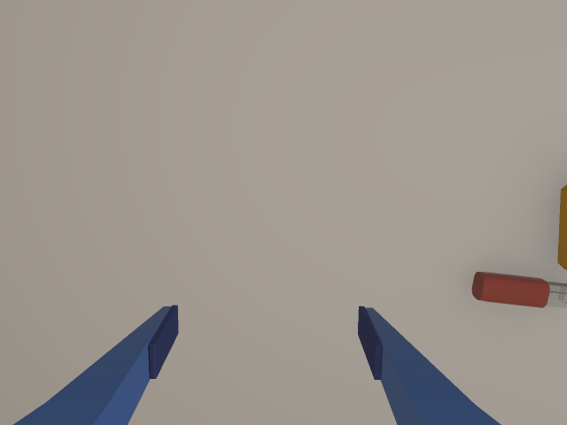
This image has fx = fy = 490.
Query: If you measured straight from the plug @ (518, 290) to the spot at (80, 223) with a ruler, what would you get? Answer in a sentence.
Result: It's about 233 millimetres.
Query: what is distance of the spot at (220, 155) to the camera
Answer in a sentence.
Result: The camera is 256 millimetres from the spot at (220, 155).
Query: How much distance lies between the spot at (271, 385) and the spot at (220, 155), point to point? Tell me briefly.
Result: roughly 133 millimetres
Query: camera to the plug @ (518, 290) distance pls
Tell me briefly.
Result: Roughly 253 millimetres from the viewpoint.
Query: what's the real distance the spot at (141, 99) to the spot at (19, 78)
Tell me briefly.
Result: Just about 62 millimetres.
